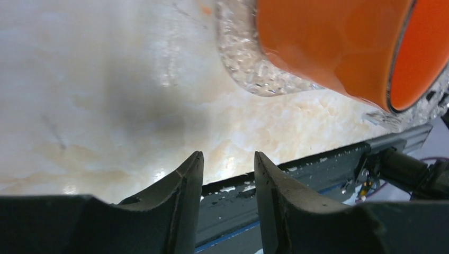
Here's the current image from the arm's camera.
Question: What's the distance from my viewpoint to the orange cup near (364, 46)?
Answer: 3.6 in.

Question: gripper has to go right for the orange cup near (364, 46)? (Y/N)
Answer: Y.

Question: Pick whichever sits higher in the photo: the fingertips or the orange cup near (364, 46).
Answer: The orange cup near (364, 46).

